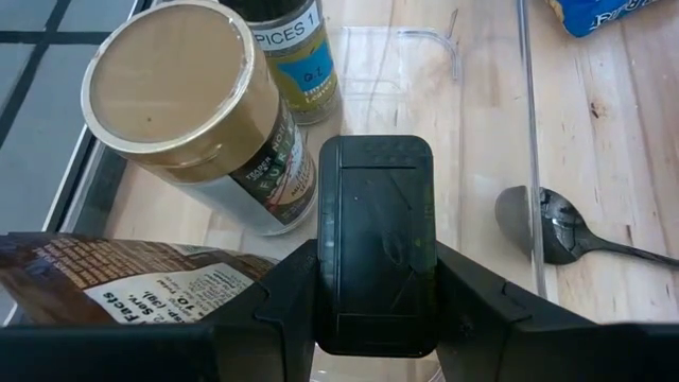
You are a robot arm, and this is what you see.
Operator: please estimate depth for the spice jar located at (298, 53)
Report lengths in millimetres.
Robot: The spice jar located at (298, 53) lies at roughly 163 millimetres from the camera.
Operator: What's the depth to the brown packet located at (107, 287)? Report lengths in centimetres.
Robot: The camera sees the brown packet located at (107, 287) at a depth of 9.0 centimetres.
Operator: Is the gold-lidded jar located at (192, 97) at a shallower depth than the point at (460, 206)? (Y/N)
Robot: Y.
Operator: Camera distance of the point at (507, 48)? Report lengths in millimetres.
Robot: Measured from the camera, the point at (507, 48) is 226 millimetres away.
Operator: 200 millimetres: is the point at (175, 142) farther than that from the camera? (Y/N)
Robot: N.
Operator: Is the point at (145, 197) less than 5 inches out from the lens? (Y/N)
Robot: N.
